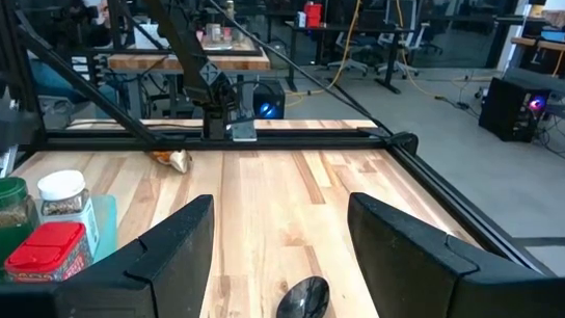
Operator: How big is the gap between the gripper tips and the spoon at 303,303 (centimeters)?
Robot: 27.3 centimeters
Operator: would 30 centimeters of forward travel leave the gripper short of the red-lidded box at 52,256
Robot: No
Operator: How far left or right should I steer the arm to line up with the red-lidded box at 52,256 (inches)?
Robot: Left: 7.7 inches
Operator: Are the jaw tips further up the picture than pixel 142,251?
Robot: Yes
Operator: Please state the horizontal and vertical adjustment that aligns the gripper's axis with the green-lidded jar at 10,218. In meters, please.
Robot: Left: 0.269 meters; down: 0.128 meters
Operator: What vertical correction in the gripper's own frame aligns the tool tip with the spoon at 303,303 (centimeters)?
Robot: Down: 20.6 centimeters
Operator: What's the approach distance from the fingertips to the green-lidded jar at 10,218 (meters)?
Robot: 0.210 meters
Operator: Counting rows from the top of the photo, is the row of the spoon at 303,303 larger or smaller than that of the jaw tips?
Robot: Larger
